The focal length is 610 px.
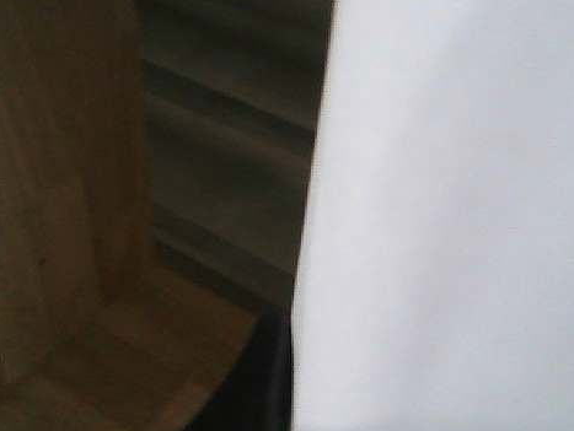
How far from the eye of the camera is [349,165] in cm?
8.5

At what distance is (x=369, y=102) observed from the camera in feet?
0.257

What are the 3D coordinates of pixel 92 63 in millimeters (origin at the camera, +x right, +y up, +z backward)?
(-167, 132, -526)

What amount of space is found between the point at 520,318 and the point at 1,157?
18.70 inches

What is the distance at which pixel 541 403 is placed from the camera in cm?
7.7

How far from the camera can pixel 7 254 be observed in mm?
522

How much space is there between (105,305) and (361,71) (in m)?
0.664

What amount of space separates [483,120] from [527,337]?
27mm

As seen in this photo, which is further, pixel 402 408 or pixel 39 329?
pixel 39 329

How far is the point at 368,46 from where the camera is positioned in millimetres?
75

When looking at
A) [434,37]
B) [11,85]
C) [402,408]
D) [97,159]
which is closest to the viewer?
[434,37]

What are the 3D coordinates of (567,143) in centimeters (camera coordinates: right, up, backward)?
(3.0, 0.8, -6.4)

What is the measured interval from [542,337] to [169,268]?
710 mm

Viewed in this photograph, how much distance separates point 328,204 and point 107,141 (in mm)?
532

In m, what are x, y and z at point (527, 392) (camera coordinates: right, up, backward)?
(0.030, -0.022, -0.077)

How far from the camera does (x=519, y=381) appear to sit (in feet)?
0.253

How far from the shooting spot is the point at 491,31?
0.213ft

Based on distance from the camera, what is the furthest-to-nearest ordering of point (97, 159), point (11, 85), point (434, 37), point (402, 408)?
point (97, 159)
point (11, 85)
point (402, 408)
point (434, 37)

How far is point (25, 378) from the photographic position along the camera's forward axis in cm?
61.1

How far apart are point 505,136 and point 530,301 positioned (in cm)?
2.0

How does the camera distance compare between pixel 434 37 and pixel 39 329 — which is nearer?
pixel 434 37

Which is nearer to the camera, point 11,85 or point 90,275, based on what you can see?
point 11,85

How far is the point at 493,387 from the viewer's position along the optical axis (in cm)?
8.0
